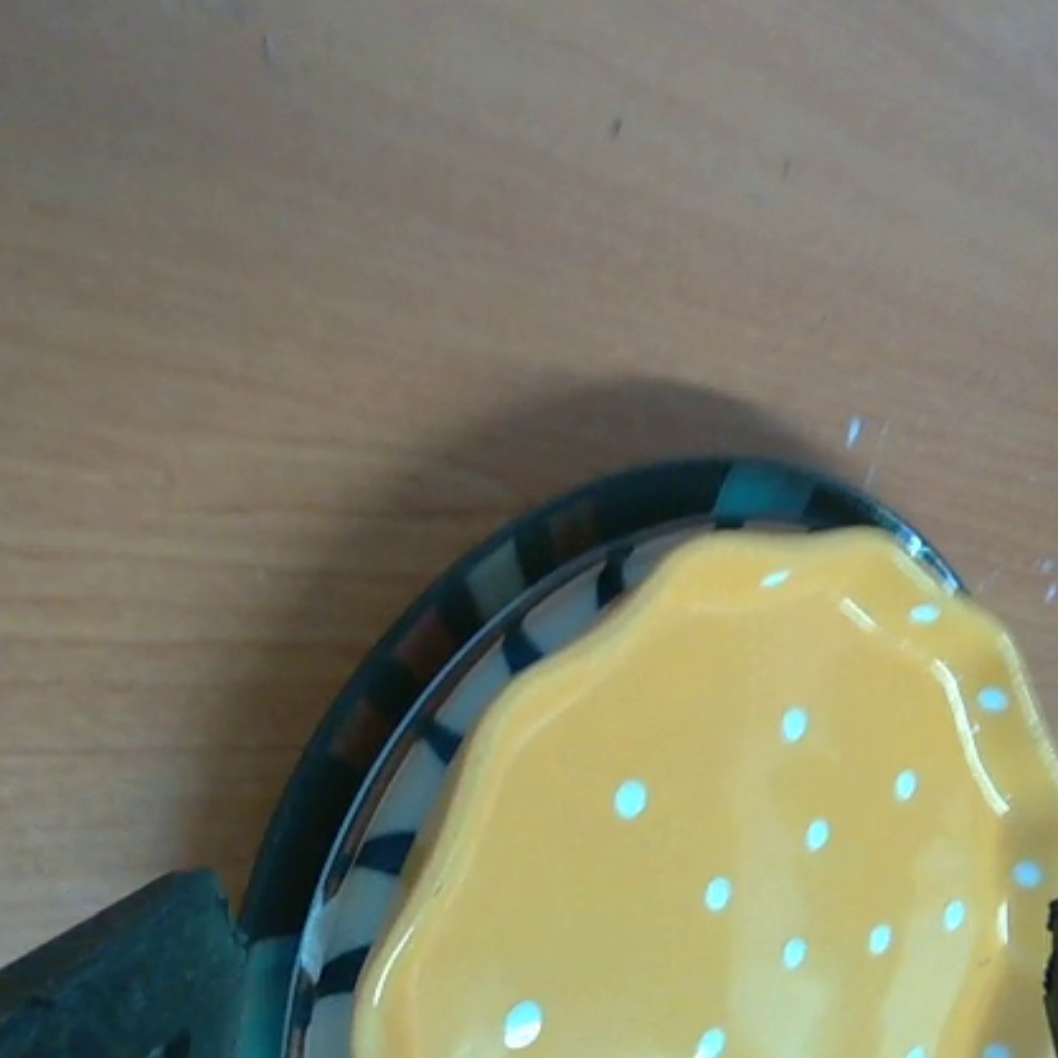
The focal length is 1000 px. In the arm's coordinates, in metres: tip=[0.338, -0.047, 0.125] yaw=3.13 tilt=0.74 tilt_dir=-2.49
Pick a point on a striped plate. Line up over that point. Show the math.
Striped plate: pixel (389, 767)
Where the gripper would land: (332, 778)
Gap right in the image ≈ 0.008 m
Gap up in the image ≈ 0.002 m
Image right, in the arm's axes = (cos(yaw), sin(yaw)) = (cos(3.13), sin(3.13)) = (-1.000, 0.012)
Image up, in the arm's axes = (-sin(yaw), cos(yaw)) = (-0.012, -1.000)
Move = gap right · image right + gap up · image up = 0.008 · (-1.000, 0.012) + 0.002 · (-0.012, -1.000) = (-0.008, -0.002) m
Goal = tip + move = (0.338, -0.047) + (-0.008, -0.002) = (0.330, -0.049) m
Length of the move = √((-0.008)² + (-0.002)²) = 0.008 m
Lined up already (within 0.02 m)? 0.008 < 0.02, so yes
